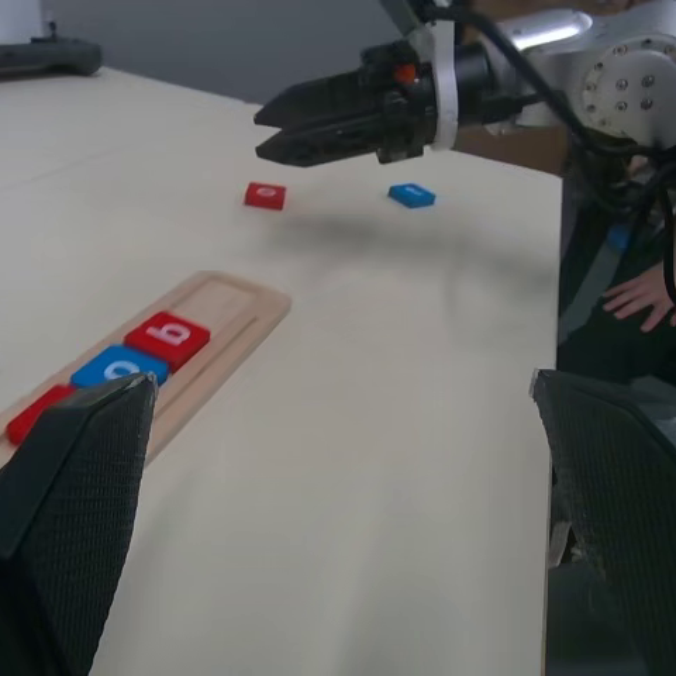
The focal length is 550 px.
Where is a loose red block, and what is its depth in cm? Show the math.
Location: (265, 197)
Edges: (244, 193), (285, 199)
Span in pixels = √((285 − 244)² + (199 − 193)²) = 41 px
Physical span ≈ 3.0 cm
Depth = focal length × physical span ÷ span in pixels = 550 × 3.0 ÷ 41 = 40.2 cm
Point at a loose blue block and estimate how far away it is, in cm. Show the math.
Location: (411, 197)
Edges: (387, 195), (434, 195)
Span in pixels = 434 − 387 = 47 px
Physical span ≈ 3.7 cm
Depth = focal length × physical span ÷ span in pixels = 550 × 3.7 ÷ 47 = 43.3 cm
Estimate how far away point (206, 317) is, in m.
0.27
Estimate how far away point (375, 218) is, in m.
0.41
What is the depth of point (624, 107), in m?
0.29
